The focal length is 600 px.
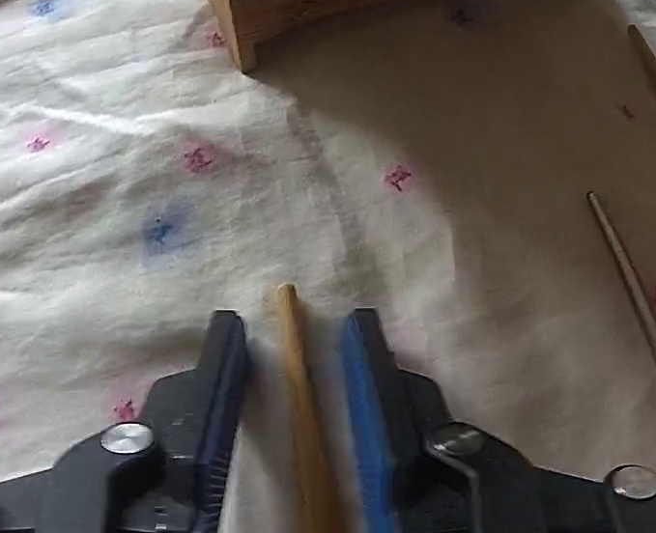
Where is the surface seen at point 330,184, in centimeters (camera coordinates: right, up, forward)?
(0.1, 2.0, 14.5)

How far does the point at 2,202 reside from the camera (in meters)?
0.139

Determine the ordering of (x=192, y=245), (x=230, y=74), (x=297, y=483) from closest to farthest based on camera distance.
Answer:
1. (x=297, y=483)
2. (x=192, y=245)
3. (x=230, y=74)

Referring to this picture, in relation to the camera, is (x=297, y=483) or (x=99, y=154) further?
(x=99, y=154)

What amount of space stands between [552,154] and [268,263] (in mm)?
81

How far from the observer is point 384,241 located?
0.139 m

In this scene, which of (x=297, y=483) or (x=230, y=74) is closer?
(x=297, y=483)

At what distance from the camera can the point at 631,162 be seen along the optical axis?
0.493 ft

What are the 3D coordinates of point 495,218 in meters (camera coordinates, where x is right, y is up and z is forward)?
(0.041, 0.011, 0.142)

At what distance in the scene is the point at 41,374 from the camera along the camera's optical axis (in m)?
0.123

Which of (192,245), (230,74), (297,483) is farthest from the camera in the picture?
(230,74)

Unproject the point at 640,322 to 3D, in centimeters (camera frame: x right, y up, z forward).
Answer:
(7.6, -1.6, 13.2)

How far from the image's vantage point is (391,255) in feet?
0.452

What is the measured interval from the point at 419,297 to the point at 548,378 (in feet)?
0.115

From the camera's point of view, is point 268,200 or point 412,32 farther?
point 412,32

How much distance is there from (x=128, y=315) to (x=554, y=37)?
14.8 cm

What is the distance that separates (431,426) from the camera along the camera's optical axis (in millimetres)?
92

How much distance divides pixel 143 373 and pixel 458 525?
0.077 m

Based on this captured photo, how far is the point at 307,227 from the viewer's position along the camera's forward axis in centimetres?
14.0

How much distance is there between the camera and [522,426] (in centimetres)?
12.3

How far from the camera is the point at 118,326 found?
5.06 inches

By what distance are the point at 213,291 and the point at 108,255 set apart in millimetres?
28

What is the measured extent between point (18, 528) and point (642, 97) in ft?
0.616
